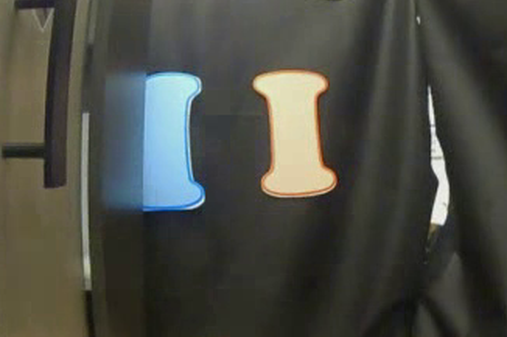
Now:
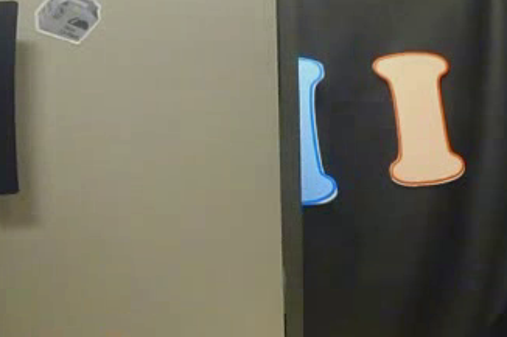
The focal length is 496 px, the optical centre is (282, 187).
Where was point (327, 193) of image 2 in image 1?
[191, 200]
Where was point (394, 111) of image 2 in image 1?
[269, 125]
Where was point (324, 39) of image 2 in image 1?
[208, 56]
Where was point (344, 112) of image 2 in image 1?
[220, 125]
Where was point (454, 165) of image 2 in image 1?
[327, 178]
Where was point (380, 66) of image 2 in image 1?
[259, 82]
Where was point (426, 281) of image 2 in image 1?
[297, 288]
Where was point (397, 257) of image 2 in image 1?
[264, 263]
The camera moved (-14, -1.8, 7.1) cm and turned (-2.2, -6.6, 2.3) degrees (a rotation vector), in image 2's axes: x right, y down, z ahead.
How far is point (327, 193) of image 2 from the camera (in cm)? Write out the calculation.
In image 1: (191, 200)
Lens distortion: small
Corrected for the turn = (191, 200) rotated by (2.2, 6.6, -2.3) degrees = (249, 183)
Parallax in x = 249 - 327 = -78 px
Pixels from centre = 249 - 282 = -33 px
Depth = (focal length · move right - pixels from centre · move ahead) / parallax = (496 · (-14) - (-33) · 7.1) / (-78) = (-6944 - (-234.3)) / (-78) = -6709.7 / (-78) = 86.0 cm
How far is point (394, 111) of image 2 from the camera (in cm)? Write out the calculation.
In image 1: (269, 125)
Lens distortion: too large to triangulate
Depth ≈ 96.4 cm
